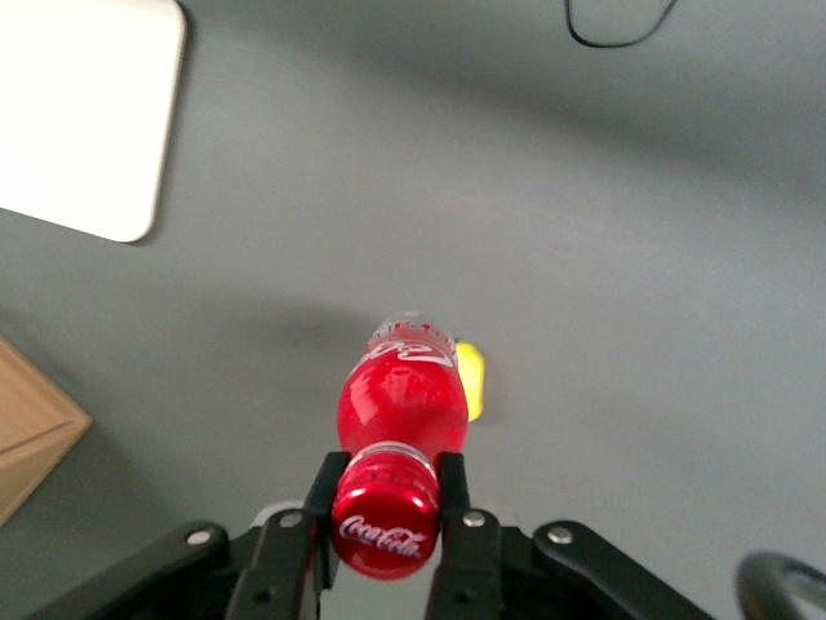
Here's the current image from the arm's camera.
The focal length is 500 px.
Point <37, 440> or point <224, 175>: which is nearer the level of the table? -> point <224, 175>
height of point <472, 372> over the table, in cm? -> 3.8
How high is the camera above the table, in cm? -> 54.0
